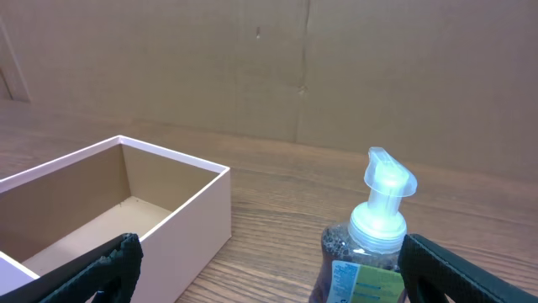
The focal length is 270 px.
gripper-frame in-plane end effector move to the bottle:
7 centimeters right, 11 centimeters down.
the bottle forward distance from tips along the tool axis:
8 centimeters.
